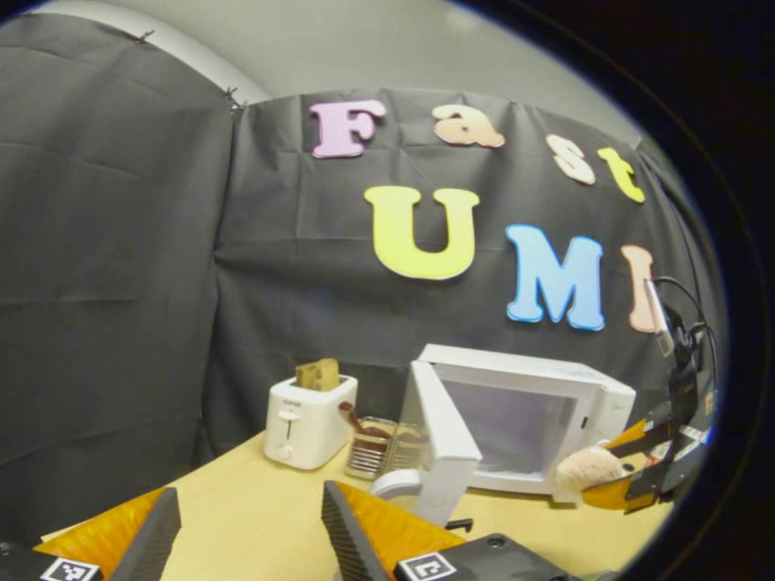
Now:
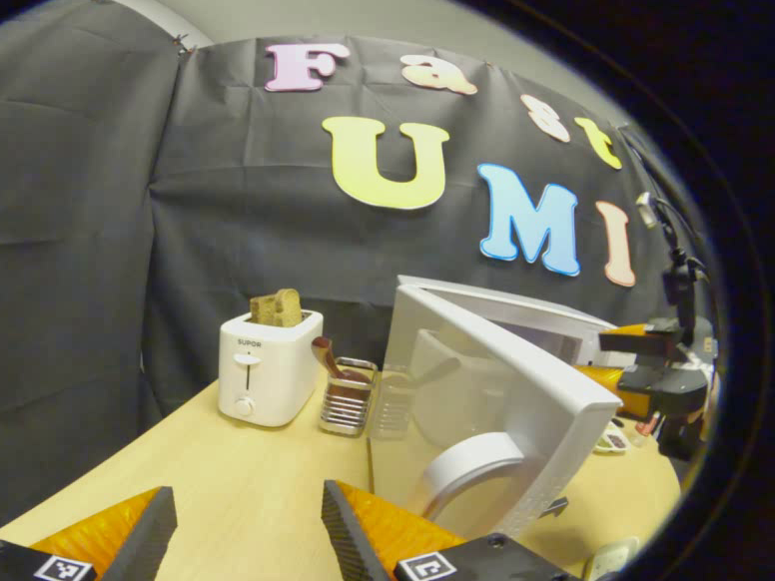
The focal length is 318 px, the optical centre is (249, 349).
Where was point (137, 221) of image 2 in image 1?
[203, 286]
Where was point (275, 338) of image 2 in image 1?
[312, 401]
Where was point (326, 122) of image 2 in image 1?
[367, 192]
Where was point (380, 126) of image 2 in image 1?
[415, 194]
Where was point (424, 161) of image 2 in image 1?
[456, 229]
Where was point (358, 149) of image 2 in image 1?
[396, 220]
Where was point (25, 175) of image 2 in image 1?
[106, 241]
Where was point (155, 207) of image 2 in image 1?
[218, 272]
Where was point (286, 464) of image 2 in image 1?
[313, 499]
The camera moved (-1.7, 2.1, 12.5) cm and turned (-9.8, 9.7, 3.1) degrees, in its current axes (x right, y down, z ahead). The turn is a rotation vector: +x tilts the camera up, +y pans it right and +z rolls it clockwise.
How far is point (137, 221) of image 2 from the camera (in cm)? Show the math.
In image 1: (203, 286)
Lens distortion: too large to triangulate
Depth by eye ≈ 80.4 cm
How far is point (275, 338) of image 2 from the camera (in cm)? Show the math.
In image 1: (312, 401)
Lens distortion: too large to triangulate
Depth by eye ≈ 46.2 cm
